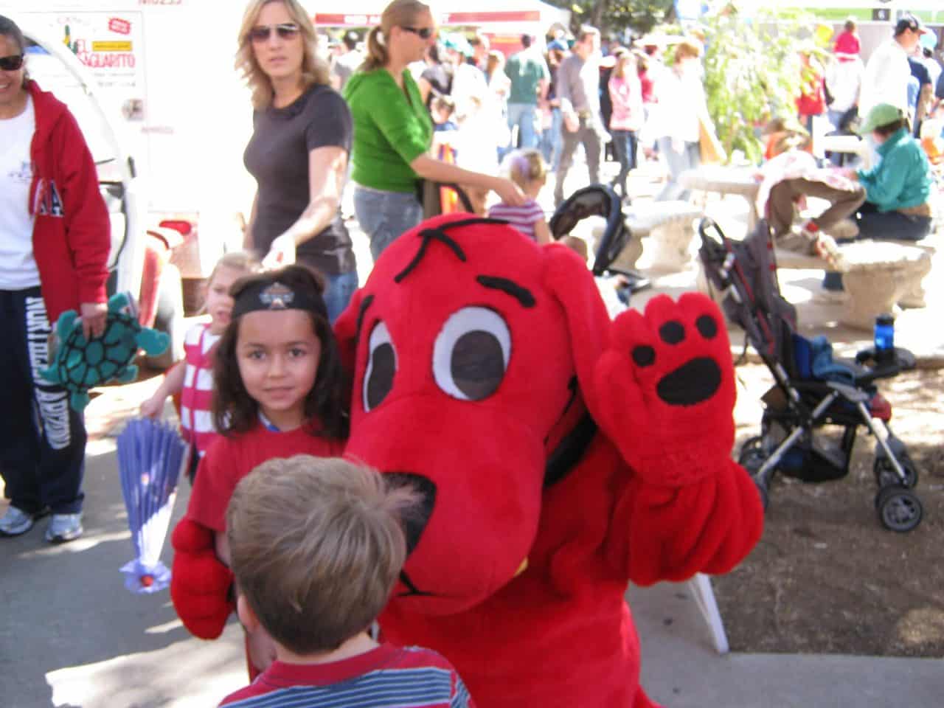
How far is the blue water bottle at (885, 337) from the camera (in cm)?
486.7
